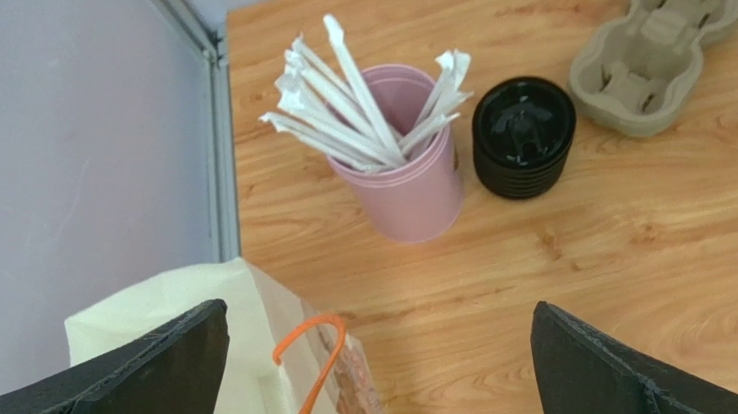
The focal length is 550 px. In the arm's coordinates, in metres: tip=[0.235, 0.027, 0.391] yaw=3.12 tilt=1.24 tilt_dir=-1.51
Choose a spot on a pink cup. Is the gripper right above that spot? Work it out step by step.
Pink cup: at (409, 196)
Spot straight below the gripper: (482, 413)
Gap right in the picture ≈ -0.044 m
Gap up in the picture ≈ 0.170 m
Picture right, in the arm's axes = (cos(yaw), sin(yaw)) = (cos(3.12), sin(3.12)) = (-1.000, 0.022)
Picture up, in the arm's axes = (-sin(yaw), cos(yaw)) = (-0.022, -1.000)
Move = gap right × picture right + gap up × picture up = -0.044 × (-1.000, 0.022) + 0.170 × (-0.022, -1.000) = (0.040, -0.171) m
Target = tip + move = (0.235, 0.027) + (0.040, -0.171) = (0.275, -0.144) m
Distance to move = √(0.040² + (-0.171)²) = 0.176 m
Lined up (within 0.02 m)? 0.176 ≥ 0.02, so no
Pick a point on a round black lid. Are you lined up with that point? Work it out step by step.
Round black lid: at (525, 114)
Spot straight below the gripper: (482, 413)
Gap right in the picture ≈ 0.060 m
Gap up in the picture ≈ 0.254 m
Picture right, in the arm's axes = (cos(yaw), sin(yaw)) = (cos(3.12), sin(3.12)) = (-1.000, 0.022)
Picture up, in the arm's axes = (-sin(yaw), cos(yaw)) = (-0.022, -1.000)
Move = gap right × picture right + gap up × picture up = 0.060 × (-1.000, 0.022) + 0.254 × (-0.022, -1.000) = (-0.066, -0.253) m
Target = tip + move = (0.235, 0.027) + (-0.066, -0.253) = (0.169, -0.226) m
Distance to move = √((-0.066)² + (-0.253)²) = 0.261 m
Lined up (within 0.02 m)? 0.261 ≥ 0.02, so no
